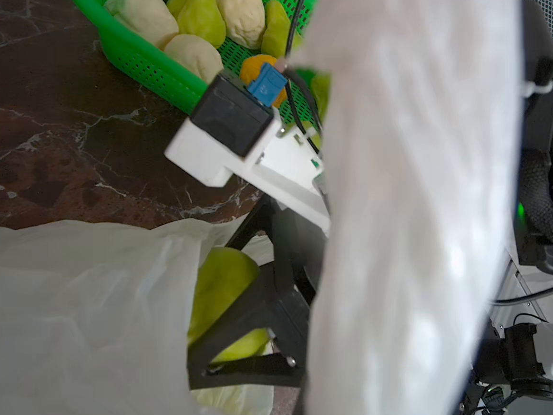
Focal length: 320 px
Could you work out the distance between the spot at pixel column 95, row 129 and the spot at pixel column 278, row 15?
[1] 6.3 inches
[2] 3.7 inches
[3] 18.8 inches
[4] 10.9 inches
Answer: [4]
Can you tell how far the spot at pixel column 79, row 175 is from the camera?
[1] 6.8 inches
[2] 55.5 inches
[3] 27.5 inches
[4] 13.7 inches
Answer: [4]
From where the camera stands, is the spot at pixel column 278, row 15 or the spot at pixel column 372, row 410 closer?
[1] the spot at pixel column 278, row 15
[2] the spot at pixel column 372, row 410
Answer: [2]
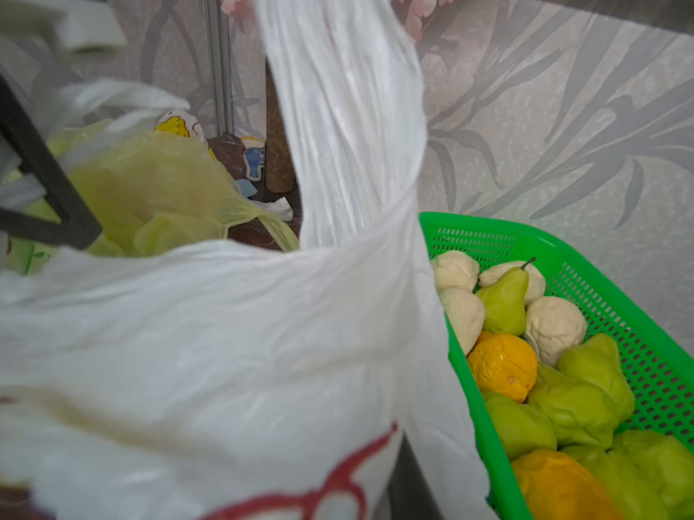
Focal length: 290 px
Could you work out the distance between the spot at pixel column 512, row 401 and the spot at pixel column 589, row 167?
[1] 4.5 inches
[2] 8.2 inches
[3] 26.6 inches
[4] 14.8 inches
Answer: [4]
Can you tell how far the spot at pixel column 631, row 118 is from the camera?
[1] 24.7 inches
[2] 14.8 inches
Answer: [2]
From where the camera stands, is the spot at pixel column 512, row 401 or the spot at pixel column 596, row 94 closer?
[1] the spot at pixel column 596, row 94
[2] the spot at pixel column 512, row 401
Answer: [2]
